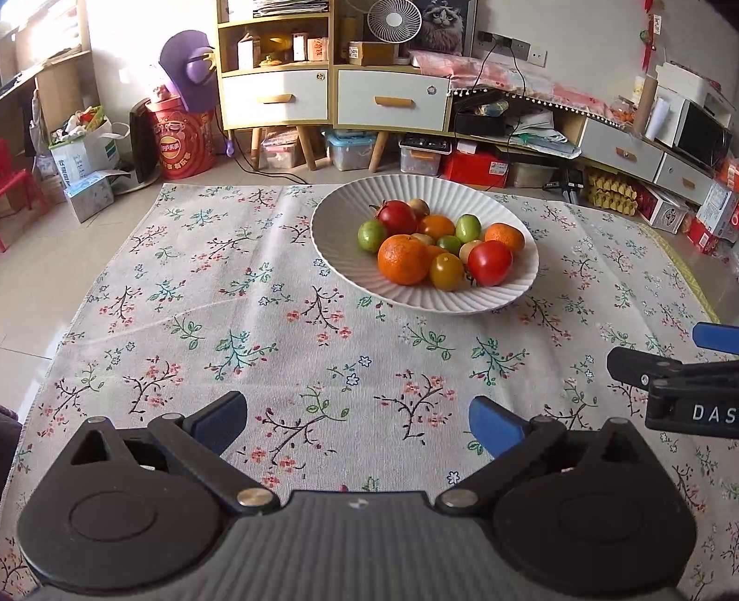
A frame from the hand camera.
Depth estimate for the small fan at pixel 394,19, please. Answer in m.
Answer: 0.881
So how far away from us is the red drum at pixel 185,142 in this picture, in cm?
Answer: 108.1
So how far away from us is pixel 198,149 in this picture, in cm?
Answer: 113.7
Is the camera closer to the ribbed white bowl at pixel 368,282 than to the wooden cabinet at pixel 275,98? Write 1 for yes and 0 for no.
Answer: 1
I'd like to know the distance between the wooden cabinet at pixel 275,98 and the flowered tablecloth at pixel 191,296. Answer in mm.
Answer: 962
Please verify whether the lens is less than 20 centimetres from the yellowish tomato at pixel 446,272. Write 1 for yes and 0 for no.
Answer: 0
